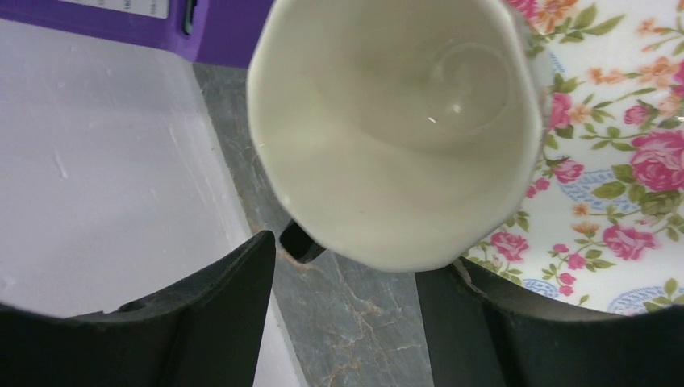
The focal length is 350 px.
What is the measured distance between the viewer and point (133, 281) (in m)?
0.256

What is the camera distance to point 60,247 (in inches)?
8.74

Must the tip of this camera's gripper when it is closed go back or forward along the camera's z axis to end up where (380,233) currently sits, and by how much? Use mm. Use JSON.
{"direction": "back", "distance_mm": 33}

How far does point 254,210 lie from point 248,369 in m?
0.210

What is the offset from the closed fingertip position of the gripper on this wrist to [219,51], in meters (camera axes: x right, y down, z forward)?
(-0.069, -0.099, 0.044)

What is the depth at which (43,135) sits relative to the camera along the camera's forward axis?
0.725 ft

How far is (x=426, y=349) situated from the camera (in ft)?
0.857

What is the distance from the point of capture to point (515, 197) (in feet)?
0.258

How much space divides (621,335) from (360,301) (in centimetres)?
24.9

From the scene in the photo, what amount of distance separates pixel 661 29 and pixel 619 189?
2.65 inches

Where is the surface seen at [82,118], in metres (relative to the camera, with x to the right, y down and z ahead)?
(-0.184, -0.053, 0.240)

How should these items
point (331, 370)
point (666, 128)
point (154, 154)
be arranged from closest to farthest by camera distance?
1. point (666, 128)
2. point (154, 154)
3. point (331, 370)

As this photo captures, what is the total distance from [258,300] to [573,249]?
161 mm

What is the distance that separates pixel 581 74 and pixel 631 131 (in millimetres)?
33

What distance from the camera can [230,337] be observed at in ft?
0.293

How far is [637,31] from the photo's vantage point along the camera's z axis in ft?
0.456

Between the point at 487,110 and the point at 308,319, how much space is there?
0.796 feet

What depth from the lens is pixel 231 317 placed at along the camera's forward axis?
90 millimetres

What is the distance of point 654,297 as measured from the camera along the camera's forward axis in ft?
0.555

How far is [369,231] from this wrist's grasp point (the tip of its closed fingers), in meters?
0.034

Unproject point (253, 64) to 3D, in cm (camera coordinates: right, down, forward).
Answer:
(-2.7, -3.8, 10.1)

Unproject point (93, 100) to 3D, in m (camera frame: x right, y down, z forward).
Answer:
(-0.182, -0.067, 0.247)

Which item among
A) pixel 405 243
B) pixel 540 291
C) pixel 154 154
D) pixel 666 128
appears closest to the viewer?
pixel 405 243

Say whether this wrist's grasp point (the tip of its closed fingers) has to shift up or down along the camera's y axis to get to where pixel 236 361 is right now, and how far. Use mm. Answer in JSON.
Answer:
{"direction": "down", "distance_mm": 27}

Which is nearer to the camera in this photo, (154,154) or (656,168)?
(656,168)

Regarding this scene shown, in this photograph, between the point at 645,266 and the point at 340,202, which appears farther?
the point at 645,266
